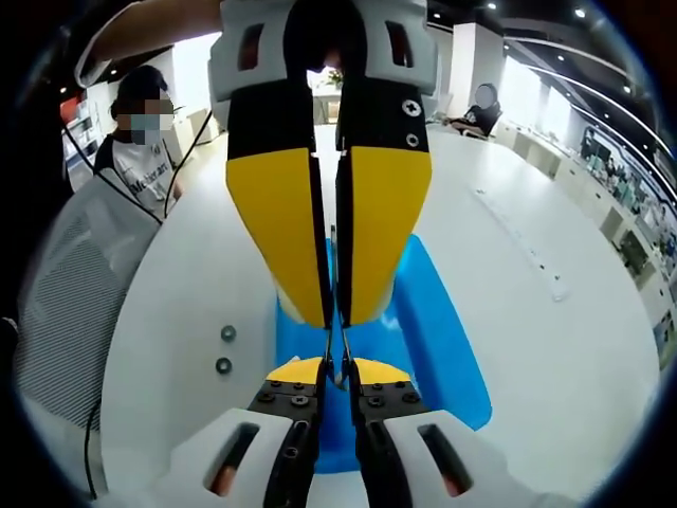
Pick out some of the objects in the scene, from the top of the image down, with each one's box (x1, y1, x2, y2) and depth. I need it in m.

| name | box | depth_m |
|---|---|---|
| green potted plant | [328, 70, 344, 90] | 2.299 |
| metal nut | [402, 99, 421, 117] | 0.048 |
| white cabinet | [493, 122, 517, 150] | 2.077 |
| metal nut | [221, 325, 237, 342] | 0.178 |
| metal nut | [216, 357, 233, 375] | 0.156 |

